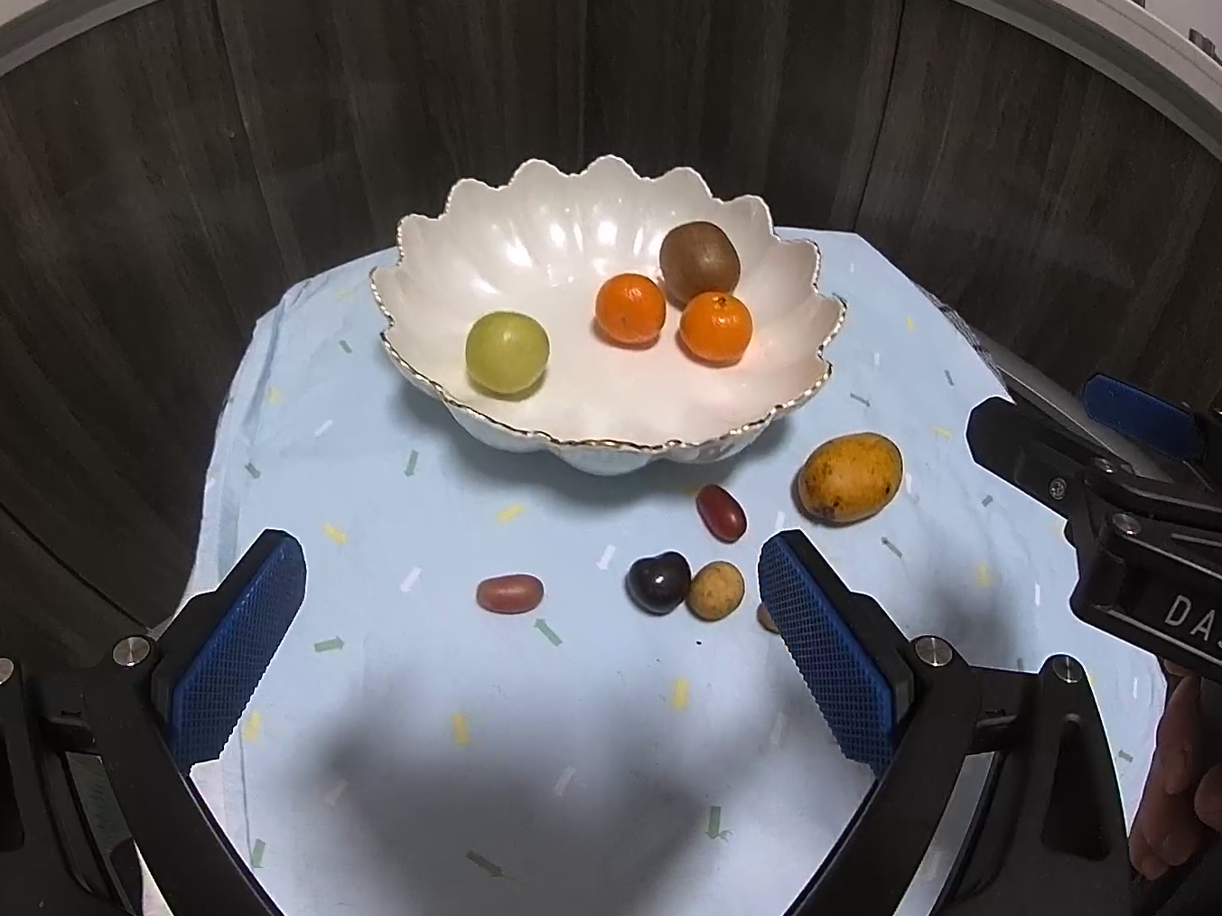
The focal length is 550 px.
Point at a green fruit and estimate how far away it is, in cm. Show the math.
Location: (505, 351)
Endpoints: (465, 353), (548, 353)
Apparent span = 548 - 465 = 83 px
Physical span ≈ 4.7 cm
Distance = focal length · physical span / apparent span = 550 · 4.7 / 83 = 31.1 cm
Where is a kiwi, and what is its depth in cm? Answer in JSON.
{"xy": [696, 253], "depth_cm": 35.5}
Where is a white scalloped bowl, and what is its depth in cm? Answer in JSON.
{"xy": [536, 245], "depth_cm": 41.8}
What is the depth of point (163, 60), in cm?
30.9
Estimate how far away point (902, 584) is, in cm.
23.3
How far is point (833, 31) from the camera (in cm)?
39.6
